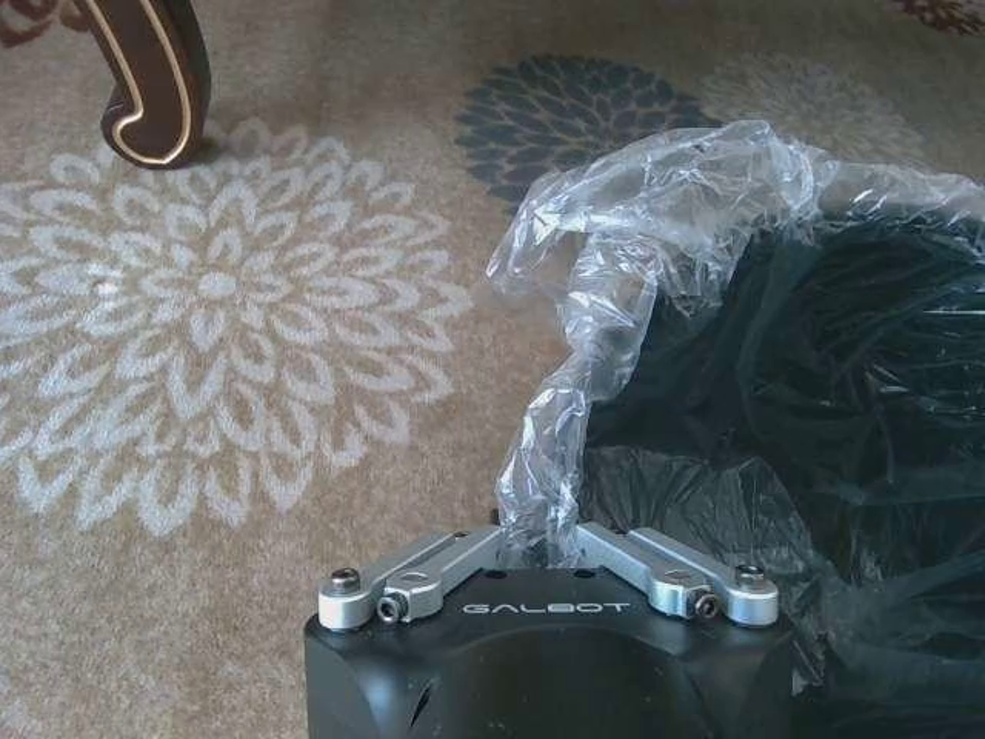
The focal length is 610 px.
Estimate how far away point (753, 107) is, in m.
0.833
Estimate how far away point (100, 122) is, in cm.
60.4
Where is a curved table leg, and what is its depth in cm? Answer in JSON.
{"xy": [151, 45], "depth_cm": 48.4}
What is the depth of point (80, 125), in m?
0.597
